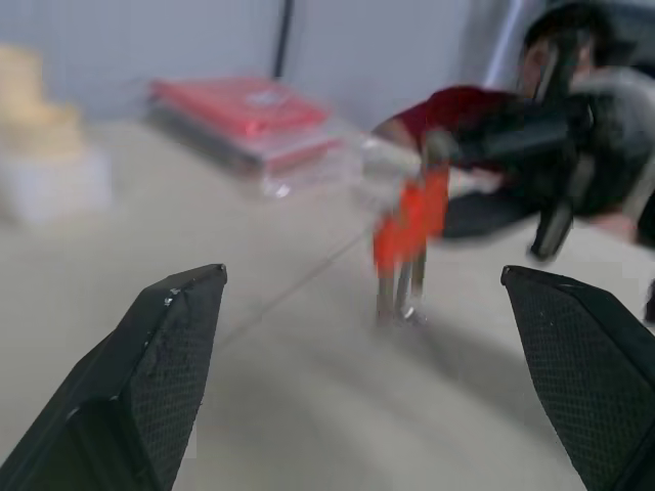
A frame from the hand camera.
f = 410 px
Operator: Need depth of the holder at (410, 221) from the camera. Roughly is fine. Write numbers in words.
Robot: Fourteen centimetres.
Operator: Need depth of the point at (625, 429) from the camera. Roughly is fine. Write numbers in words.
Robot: Six centimetres.
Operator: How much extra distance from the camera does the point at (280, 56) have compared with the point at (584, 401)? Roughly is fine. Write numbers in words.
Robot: Ninety centimetres.
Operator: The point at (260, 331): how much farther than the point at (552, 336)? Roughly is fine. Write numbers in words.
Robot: Twenty-two centimetres.
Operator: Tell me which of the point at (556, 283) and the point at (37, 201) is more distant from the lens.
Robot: The point at (37, 201).
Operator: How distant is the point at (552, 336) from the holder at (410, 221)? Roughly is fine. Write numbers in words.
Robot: Seven centimetres.
